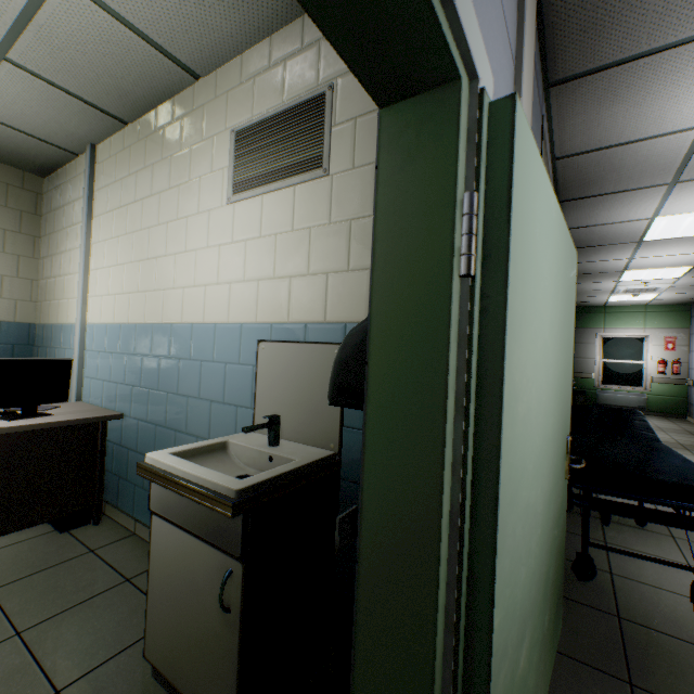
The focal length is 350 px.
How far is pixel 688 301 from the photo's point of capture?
9.64m

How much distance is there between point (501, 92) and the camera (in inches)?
45.7

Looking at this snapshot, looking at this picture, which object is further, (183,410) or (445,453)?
(183,410)

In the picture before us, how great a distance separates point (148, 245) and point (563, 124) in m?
3.36

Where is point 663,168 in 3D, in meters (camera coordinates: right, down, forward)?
(2.92, -1.65, 3.21)

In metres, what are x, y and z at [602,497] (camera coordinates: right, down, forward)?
(2.80, 1.65, 3.80)

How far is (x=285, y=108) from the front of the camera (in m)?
1.94

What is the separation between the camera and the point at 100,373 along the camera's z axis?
3.08 meters

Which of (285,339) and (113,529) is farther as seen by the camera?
(113,529)

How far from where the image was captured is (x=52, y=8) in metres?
1.94

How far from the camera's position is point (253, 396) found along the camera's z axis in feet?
6.60

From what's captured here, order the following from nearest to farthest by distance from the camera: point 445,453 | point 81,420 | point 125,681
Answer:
point 445,453 < point 125,681 < point 81,420

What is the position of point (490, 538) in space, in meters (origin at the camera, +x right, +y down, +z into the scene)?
(0.32, 0.42, 0.76)

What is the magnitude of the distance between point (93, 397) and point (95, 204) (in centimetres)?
180

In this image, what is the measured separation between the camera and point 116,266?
2988 millimetres

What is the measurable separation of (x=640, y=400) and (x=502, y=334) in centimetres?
1282

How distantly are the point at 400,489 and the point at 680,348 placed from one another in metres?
13.2

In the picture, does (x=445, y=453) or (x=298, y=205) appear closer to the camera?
(x=445, y=453)

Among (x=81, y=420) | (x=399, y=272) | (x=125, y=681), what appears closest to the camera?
(x=399, y=272)

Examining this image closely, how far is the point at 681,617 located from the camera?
2031 mm

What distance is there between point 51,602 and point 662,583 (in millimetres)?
3776

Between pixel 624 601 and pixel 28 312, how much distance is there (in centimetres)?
599

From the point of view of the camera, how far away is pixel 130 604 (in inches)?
75.7
